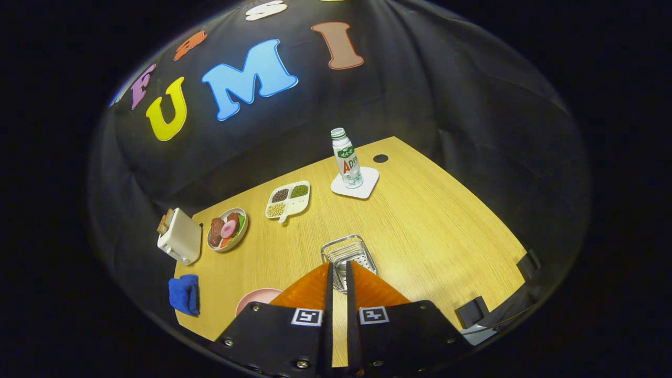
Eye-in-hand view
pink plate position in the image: column 257, row 298
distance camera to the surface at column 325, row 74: 514 millimeters
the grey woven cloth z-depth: no grey woven cloth visible
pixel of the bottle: column 347, row 158
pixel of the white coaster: column 367, row 185
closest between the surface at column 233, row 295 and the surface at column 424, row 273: the surface at column 424, row 273
